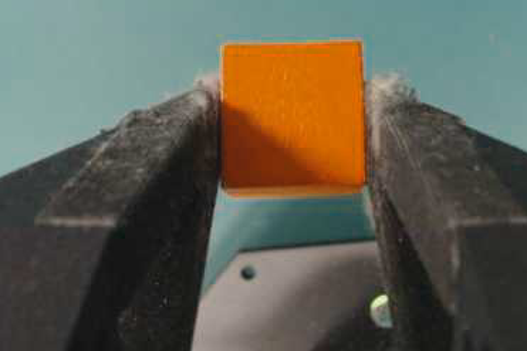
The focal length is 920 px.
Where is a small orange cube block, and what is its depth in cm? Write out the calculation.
Pixel: (294, 117)
Edges: (221, 120), (366, 117)
Span in the image = √((366 − 221)² + (120 − 117)²) = 145 px
Actual span ≈ 2.2 cm
Distance = focal length × actual span / span in the image = 920 × 2.2 / 145 = 14.0 cm
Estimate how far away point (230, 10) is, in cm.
33.1
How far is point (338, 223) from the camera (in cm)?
32.6
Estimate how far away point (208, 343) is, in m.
0.328
